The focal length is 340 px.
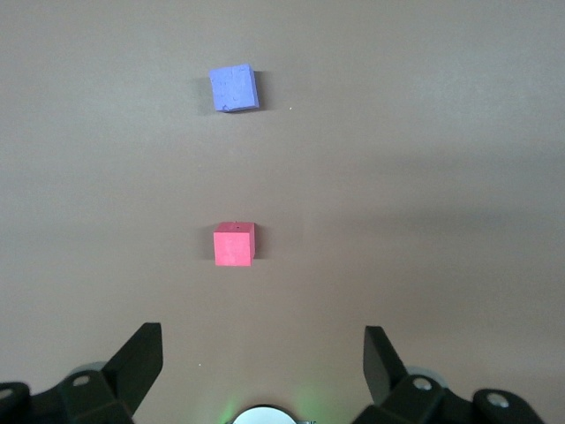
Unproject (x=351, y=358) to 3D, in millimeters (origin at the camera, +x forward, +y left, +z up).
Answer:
(679, -132, -284)

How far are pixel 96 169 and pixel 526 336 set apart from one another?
0.859m

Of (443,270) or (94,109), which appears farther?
(443,270)

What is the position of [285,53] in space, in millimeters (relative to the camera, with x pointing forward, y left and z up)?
(543, 0, 259)

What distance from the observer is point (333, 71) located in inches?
21.57

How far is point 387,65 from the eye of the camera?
543 millimetres

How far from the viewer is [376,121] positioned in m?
0.564

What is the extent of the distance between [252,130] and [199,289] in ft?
1.028

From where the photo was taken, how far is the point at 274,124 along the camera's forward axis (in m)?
0.572

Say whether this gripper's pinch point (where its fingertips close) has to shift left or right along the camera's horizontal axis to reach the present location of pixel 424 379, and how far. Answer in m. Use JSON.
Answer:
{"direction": "right", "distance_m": 0.054}

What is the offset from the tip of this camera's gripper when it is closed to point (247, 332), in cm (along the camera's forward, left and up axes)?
(50.8, 6.4, -16.7)

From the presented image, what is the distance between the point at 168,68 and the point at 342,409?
0.734 metres

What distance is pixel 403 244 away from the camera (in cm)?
61.6

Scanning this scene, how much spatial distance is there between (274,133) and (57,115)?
0.373 m

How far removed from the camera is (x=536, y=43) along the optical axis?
1.732 ft

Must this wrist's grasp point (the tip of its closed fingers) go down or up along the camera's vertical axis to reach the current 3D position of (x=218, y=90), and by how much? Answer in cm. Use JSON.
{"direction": "up", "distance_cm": 24.8}

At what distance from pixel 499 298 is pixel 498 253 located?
91 millimetres

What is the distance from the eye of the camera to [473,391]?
68.9 centimetres

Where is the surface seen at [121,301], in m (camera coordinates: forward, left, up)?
(0.665, 0.320, -0.168)

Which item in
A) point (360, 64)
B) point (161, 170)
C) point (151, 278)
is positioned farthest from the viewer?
point (151, 278)

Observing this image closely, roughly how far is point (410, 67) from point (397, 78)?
0.024m

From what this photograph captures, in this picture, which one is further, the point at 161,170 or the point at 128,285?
the point at 128,285

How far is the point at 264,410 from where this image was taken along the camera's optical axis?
71.2cm

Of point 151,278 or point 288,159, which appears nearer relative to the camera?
point 288,159

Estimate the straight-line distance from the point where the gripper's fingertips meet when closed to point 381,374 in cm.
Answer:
6.1

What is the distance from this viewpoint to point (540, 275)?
62.2 cm

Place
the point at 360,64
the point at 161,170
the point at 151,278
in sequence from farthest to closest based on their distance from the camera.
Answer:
the point at 151,278
the point at 161,170
the point at 360,64
